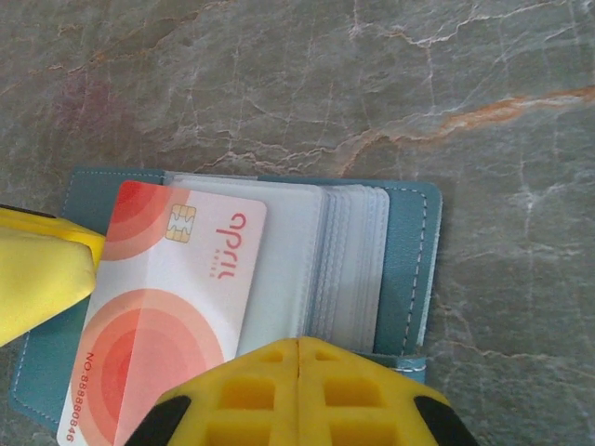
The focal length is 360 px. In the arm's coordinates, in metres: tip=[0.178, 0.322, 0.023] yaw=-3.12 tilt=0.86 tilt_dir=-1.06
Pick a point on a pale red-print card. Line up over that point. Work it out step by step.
Pale red-print card: pixel (168, 301)
Going straight down, the gripper lands at: (320, 353)
Gap right in the image ≈ -0.040 m
Gap up in the image ≈ 0.014 m
Image right, in the arm's axes = (cos(yaw), sin(yaw)) = (cos(-3.12), sin(-3.12)) = (-1.000, -0.022)
Image up, in the arm's axes = (-sin(yaw), cos(yaw)) = (0.022, -1.000)
Move = gap right × image right + gap up × image up = -0.040 × (-1.000, -0.022) + 0.014 × (0.022, -1.000) = (0.040, -0.013) m
Goal = tip + move = (0.178, 0.322) + (0.040, -0.013) = (0.218, 0.309) m
Distance to move = √(0.040² + (-0.013)²) = 0.042 m
Already lined up (within 0.02 m)? 0.042 ≥ 0.02, so no
